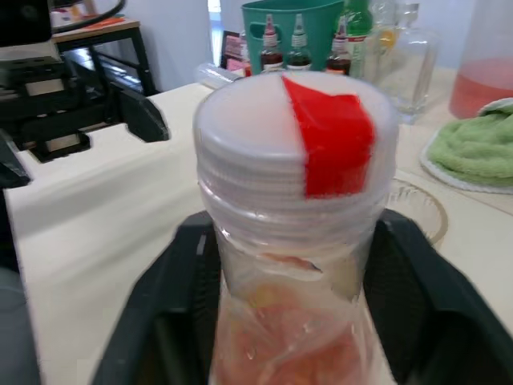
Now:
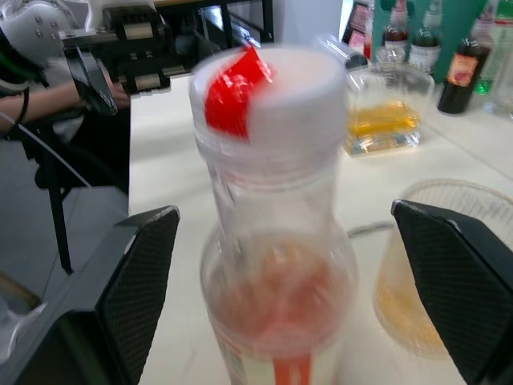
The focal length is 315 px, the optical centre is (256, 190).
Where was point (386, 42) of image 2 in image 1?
[265, 65]
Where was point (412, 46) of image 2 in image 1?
[288, 66]
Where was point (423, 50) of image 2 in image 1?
[297, 67]
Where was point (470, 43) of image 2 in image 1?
[333, 57]
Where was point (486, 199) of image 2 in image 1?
[393, 188]
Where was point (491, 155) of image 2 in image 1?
hidden
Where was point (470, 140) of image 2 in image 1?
hidden
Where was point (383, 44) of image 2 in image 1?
[262, 67]
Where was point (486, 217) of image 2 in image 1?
[398, 203]
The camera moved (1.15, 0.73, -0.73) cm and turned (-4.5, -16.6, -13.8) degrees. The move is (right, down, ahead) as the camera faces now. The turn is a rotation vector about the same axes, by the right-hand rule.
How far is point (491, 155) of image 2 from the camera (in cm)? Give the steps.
Same point in image 1: hidden, so can't triangulate
Estimated depth ≈ 36.8 cm
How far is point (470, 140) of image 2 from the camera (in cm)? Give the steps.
Same point in image 1: hidden, so can't triangulate
Estimated depth ≈ 39.3 cm
